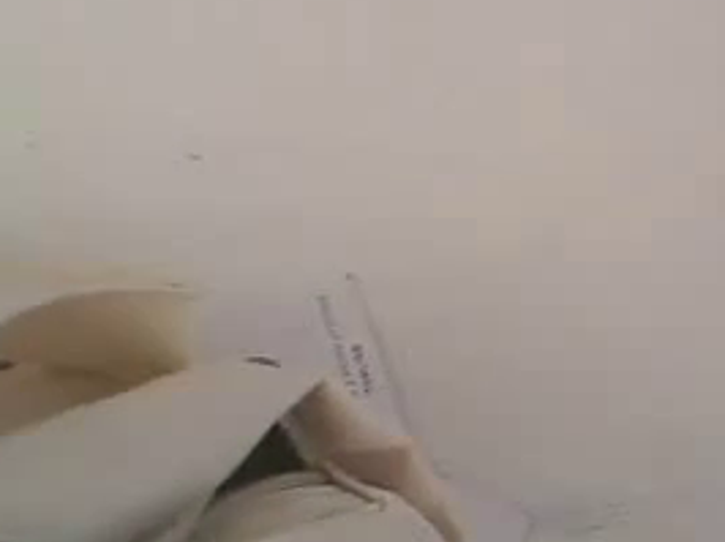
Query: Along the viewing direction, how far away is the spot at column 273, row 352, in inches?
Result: ~14.0 inches
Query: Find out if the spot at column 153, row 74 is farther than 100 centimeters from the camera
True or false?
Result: false
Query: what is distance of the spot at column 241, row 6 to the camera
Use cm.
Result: ~44.3 centimeters
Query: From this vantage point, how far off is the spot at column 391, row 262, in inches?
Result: ~14.5 inches
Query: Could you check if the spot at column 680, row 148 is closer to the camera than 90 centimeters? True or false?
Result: true
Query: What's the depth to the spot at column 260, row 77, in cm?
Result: ~42.2 centimeters
